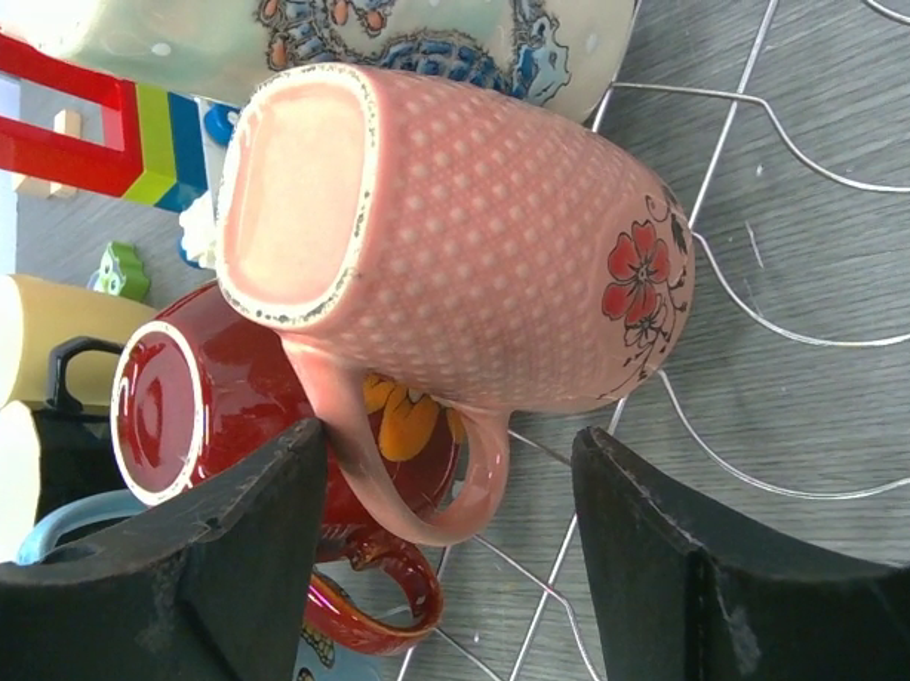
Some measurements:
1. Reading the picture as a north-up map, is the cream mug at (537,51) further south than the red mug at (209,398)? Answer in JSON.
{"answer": "no"}
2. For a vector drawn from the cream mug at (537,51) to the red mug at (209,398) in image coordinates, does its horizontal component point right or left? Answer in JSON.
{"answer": "left"}
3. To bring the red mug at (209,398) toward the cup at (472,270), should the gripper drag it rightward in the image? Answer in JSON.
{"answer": "yes"}
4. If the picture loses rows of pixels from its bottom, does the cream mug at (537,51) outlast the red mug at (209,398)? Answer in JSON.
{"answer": "yes"}
